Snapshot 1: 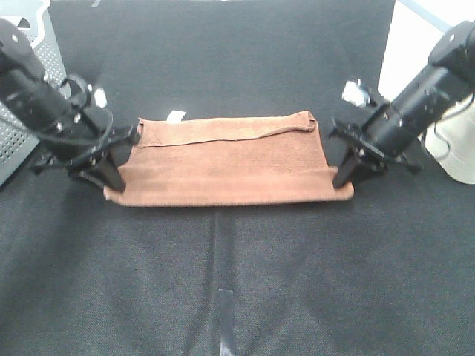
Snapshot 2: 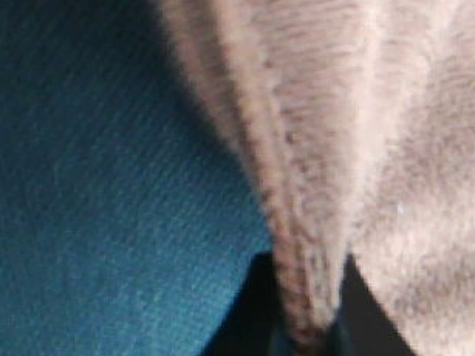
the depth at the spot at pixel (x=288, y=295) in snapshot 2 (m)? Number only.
0.102
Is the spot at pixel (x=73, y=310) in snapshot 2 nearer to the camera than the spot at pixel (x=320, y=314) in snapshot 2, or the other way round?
spot at pixel (x=320, y=314) in snapshot 2
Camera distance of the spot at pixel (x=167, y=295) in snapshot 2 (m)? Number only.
0.159
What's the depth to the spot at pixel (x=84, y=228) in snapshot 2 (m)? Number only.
0.147
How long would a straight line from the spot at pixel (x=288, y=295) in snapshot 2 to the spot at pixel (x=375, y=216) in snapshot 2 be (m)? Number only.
0.057
